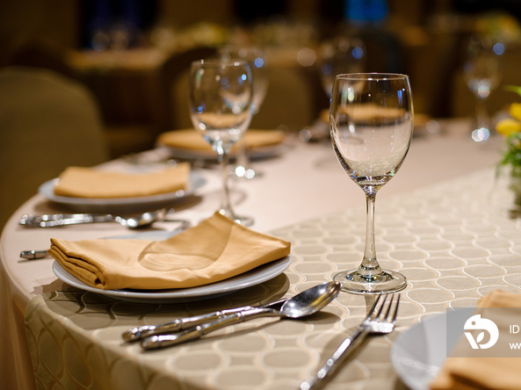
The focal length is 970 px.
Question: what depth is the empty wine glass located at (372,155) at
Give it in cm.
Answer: about 81.8 centimetres

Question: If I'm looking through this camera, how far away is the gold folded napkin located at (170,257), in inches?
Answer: about 34.9 inches

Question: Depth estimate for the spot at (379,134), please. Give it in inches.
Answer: about 31.8 inches

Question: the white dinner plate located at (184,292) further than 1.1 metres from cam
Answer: no

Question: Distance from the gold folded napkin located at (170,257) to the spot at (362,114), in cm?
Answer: about 22.6 centimetres

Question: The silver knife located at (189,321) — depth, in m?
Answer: about 0.745 metres

